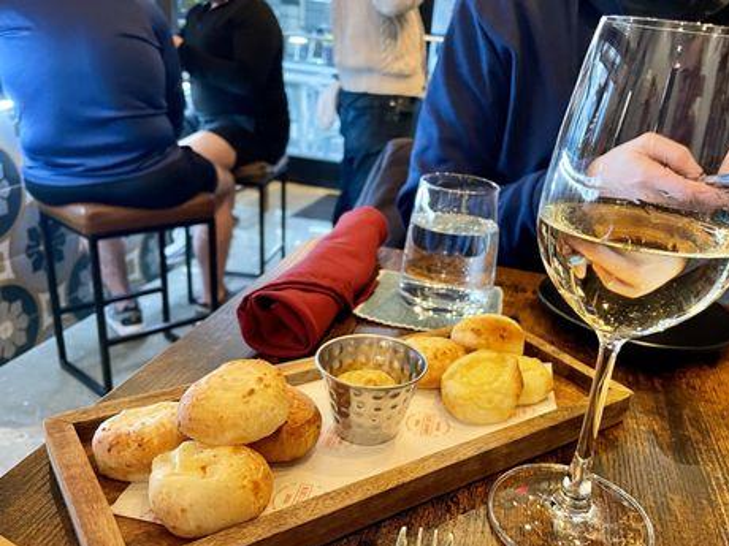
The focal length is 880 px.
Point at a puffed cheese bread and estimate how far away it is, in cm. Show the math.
Position in the image: (208, 488)
Edges: (149, 496), (271, 478)
Size in the image = sqrt((271 - 149)^2 + (496 - 478)^2) = 123 px
True size ≈ 5.2 cm
Distance = focal length * true size / size in the image = 880 * 5.2 / 123 = 37.2 cm
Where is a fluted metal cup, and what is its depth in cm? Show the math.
Position in the image: (370, 401)
Edges: (370, 334), (370, 445)
Size in the image = 445 - 334 = 111 px
True size ≈ 5.5 cm
Distance = focal length * true size / size in the image = 880 * 5.5 / 111 = 43.6 cm
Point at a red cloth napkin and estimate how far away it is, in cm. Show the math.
Position in the image: (314, 288)
Edges: (254, 348), (385, 220)
Size in the image = sqrt((385 - 254)^2 + (348 - 220)^2) = 183 px
True size ≈ 11.8 cm
Distance = focal length * true size / size in the image = 880 * 11.8 / 183 = 56.7 cm
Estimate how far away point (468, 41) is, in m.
0.824
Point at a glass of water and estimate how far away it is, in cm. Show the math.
Position in the image: (452, 246)
Edges: (442, 312), (461, 174)
Size in the image = sqrt((461 - 442)^2 + (312 - 174)^2) = 139 px
True size ≈ 9.7 cm
Distance = focal length * true size / size in the image = 880 * 9.7 / 139 = 61.4 cm
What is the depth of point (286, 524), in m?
0.373
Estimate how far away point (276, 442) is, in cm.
40.9
